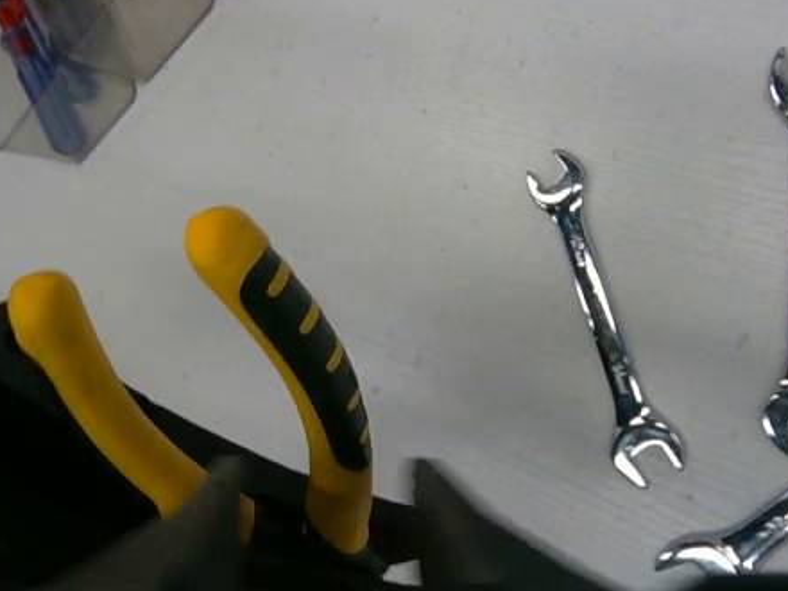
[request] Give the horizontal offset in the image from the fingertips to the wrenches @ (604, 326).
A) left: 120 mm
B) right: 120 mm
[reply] B
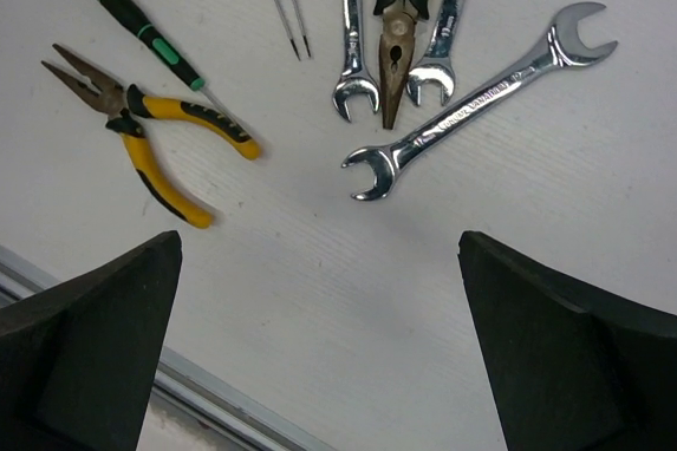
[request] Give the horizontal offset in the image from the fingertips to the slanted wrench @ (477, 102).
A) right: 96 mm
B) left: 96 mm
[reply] A
